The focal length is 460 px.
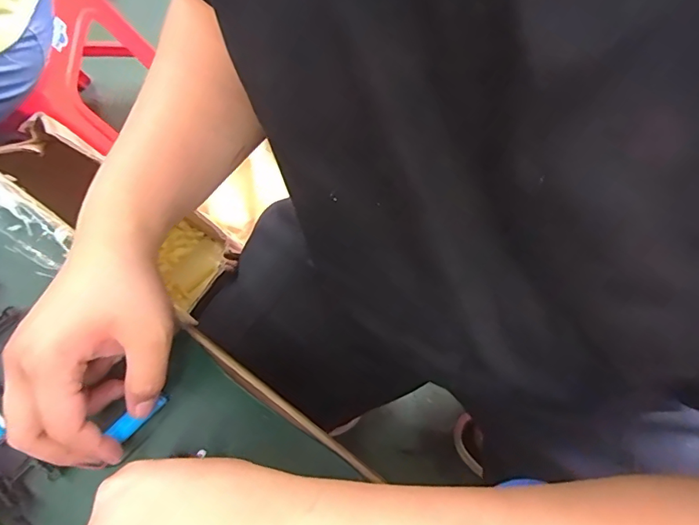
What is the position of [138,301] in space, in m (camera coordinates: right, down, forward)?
(-0.131, 0.025, 0.294)

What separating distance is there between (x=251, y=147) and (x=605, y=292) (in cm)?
31.3

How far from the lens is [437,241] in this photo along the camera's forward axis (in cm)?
25.6

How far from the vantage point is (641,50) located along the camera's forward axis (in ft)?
0.446

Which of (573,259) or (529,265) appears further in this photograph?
(529,265)

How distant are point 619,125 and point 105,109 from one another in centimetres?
137.4

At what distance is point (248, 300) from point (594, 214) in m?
0.390

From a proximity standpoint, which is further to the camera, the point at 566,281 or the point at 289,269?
the point at 289,269

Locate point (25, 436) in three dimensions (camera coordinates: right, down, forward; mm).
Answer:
(-198, 107, 292)

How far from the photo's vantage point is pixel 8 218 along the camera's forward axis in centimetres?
37.6

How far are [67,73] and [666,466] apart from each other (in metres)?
1.000

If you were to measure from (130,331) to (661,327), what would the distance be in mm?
288

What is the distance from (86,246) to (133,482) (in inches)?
6.12

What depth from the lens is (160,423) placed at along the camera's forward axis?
33.5cm

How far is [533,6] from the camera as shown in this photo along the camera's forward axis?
145 millimetres

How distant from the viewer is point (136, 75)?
1311mm

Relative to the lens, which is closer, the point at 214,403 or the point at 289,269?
the point at 214,403

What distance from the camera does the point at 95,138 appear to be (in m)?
0.861

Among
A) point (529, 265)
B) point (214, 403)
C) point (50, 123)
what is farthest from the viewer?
point (50, 123)

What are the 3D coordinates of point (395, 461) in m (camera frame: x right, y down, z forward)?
(0.088, 0.376, 0.857)

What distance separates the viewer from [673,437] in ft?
1.351

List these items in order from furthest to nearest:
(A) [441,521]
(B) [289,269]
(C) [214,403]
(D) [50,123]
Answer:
(D) [50,123], (B) [289,269], (C) [214,403], (A) [441,521]

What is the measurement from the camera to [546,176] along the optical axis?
184mm
